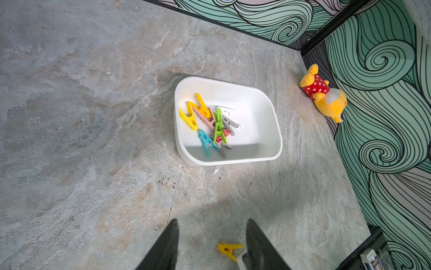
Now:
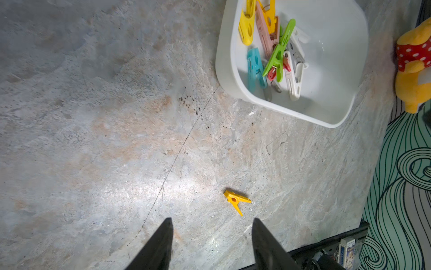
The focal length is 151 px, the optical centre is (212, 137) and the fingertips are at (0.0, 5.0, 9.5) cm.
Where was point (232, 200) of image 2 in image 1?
[226, 251]
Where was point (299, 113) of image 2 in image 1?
[251, 159]
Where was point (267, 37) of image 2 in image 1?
[207, 121]
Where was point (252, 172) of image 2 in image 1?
[235, 217]
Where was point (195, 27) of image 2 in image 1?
[158, 134]
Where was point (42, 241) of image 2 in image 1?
out of view
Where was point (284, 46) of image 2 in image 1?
[221, 121]
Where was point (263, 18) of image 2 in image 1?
[199, 113]
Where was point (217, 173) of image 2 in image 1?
[205, 230]
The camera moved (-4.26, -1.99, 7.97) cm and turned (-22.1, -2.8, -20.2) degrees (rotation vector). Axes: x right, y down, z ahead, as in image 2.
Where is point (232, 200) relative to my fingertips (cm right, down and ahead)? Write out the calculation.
Match in image 1: (226, 251)
Lens distortion: small, but non-square pixels can throw off triangulation
Depth ≈ 25.2 cm
Right of the camera ≈ 3.4 cm
Down from the camera ≈ 9.8 cm
From the fingertips = (right, down, depth) - fingertips = (3.4, 9.8, 25.2) - (0.0, 5.0, 9.5) = (3.4, 4.8, 15.7) cm
Between the fingers? no
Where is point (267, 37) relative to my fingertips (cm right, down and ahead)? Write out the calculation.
Match in image 1: (207, 121)
Lens distortion: small
Corrected for the turn = (207, 121) rotated by (22.1, 2.8, 20.2) degrees = (232, 58)
Disparity in x = 232 - 267 = -35 px
Pixels from centre = 232 - 212 = 20 px
Depth = (focal length * move right - pixels from centre * move ahead) / disparity = (151 * (-4.26) - 20 * 7.97) / (-35) = (-643.26 - 159.4) / (-35) = -802.66 / (-35) = 22.9 cm
Right of the camera ≈ 8.3 cm
Down from the camera ≈ -14.2 cm
From the fingertips = (right, down, depth) - fingertips = (8.3, -14.2, 22.9) - (0.0, 5.0, 9.5) = (8.3, -19.2, 13.4) cm
Between the fingers? no
